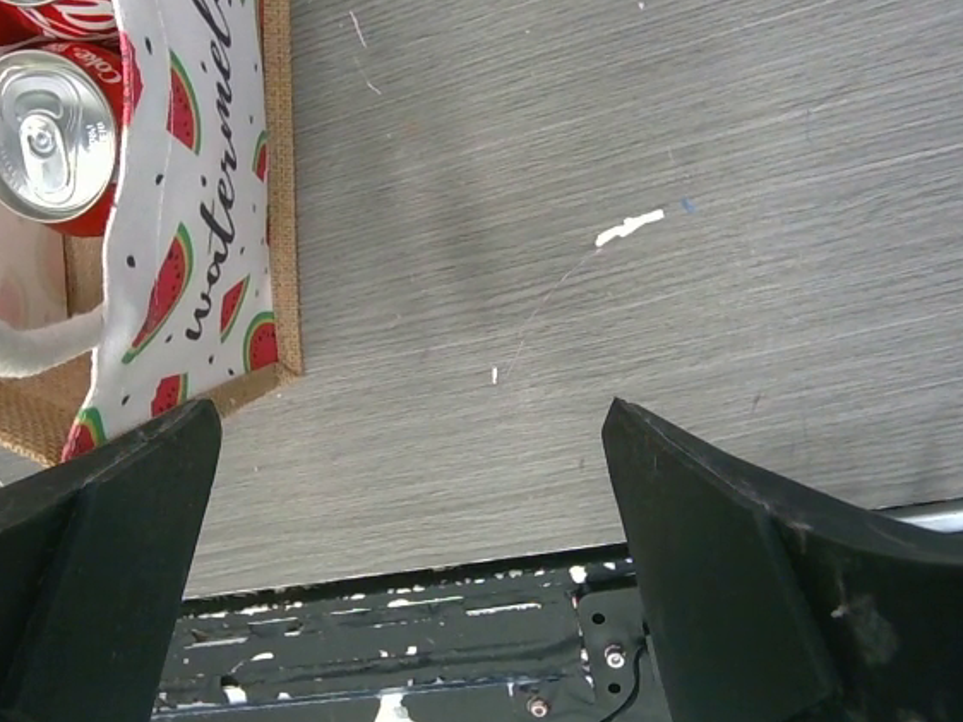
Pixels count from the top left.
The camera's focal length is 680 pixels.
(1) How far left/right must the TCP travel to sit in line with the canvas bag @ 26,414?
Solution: Left by 120 millimeters
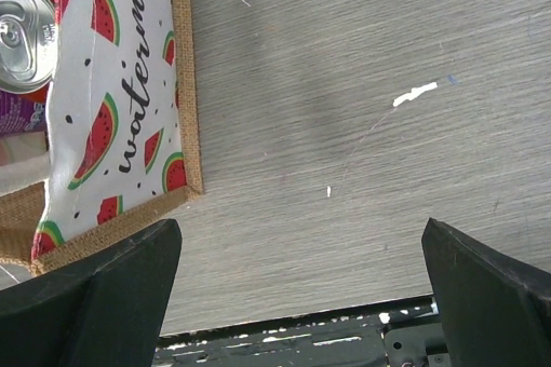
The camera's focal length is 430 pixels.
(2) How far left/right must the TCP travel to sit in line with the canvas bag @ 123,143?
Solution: Left by 95 millimeters
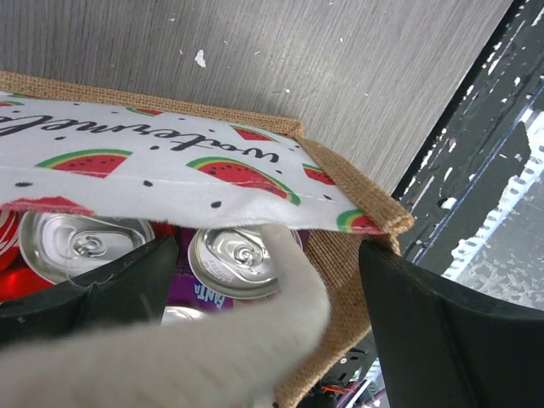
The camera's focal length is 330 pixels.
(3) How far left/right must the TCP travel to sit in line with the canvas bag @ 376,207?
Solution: Right by 44 millimeters
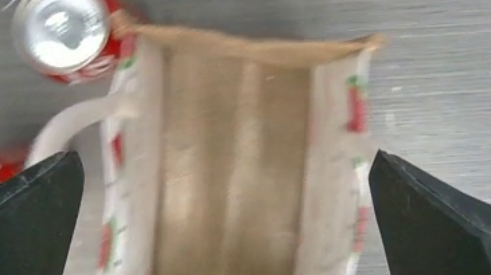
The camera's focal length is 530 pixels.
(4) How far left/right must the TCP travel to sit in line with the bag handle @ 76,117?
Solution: Left by 61 millimeters
